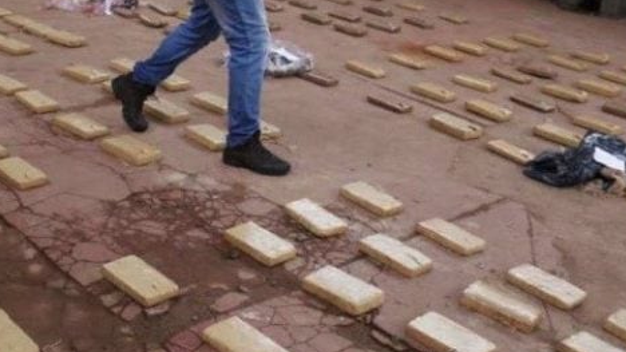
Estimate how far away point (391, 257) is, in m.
3.541
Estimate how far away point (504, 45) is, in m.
7.135
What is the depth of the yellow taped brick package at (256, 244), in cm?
352.5
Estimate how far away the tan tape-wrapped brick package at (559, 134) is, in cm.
514.1
